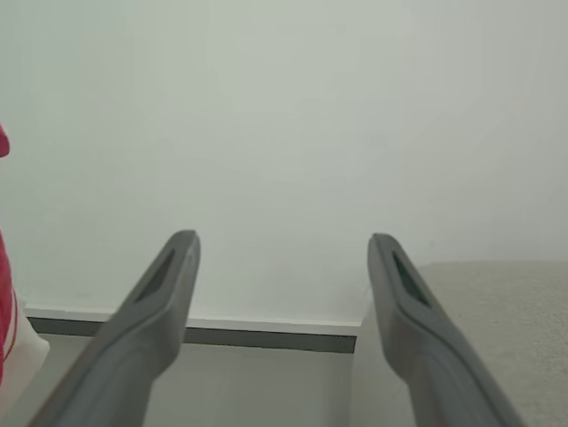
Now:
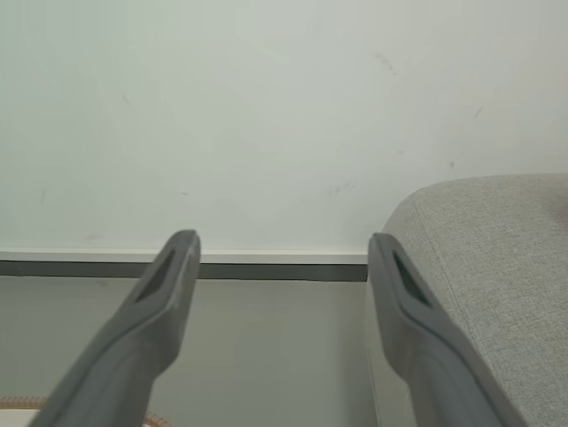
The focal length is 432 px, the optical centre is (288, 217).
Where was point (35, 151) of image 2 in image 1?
[40, 211]
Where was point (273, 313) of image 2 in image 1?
[259, 382]
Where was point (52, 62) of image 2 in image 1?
[65, 130]
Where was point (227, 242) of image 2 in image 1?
[218, 307]
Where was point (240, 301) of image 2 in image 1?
[228, 368]
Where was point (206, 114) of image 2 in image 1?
[205, 184]
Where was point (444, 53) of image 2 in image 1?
[430, 139]
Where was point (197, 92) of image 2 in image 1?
[198, 164]
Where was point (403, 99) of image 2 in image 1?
[392, 179]
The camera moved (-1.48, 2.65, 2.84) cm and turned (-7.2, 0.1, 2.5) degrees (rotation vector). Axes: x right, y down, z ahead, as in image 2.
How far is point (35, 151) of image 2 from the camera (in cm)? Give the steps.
Same point in image 1: (40, 211)
Lens distortion: small
Without the rotation = (40, 211) rotated by (7.2, -0.1, -2.5) degrees = (36, 167)
Disparity in y = 167 - 151 = 16 px
Pixels from centre = 167 - 217 = -50 px
Depth = (focal length · move down - pixels from centre · move ahead) / disparity = (432 · 2.65 - (-50) · 2.84) / 16 = (1144.8 - (-142)) / 16 = 1286.8 / 16 = 80.4 cm
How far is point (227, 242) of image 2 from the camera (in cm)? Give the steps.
Same point in image 1: (218, 307)
Lens distortion: small
Without the rotation = (218, 307) rotated by (7.2, -0.1, -2.5) degrees = (221, 254)
Disparity in y = 254 - 242 = 12 px
Pixels from centre = 254 - 217 = 37 px
Depth = (focal length · move down - pixels from centre · move ahead) / disparity = (432 · 2.65 - 37 · 2.84) / 12 = (1144.8 - 105.08) / 12 = 1039.72 / 12 = 86.6 cm
